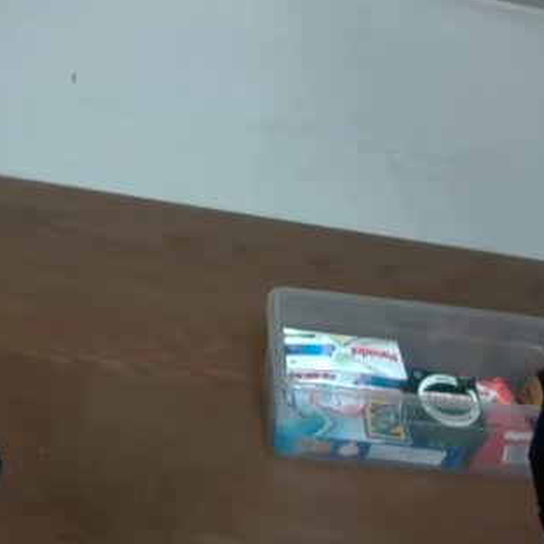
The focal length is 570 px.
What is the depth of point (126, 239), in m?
0.750
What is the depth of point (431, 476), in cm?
51.2
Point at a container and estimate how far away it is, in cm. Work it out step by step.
Location: (480, 346)
Endpoints: (405, 464), (423, 305)
Span in pixels = √((423 - 405)² + (464 - 305)²) = 160 px
Physical span ≈ 15.3 cm
Distance = focal length · physical span / span in pixels = 570 · 15.3 / 160 = 54.5 cm
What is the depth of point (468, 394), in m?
0.519
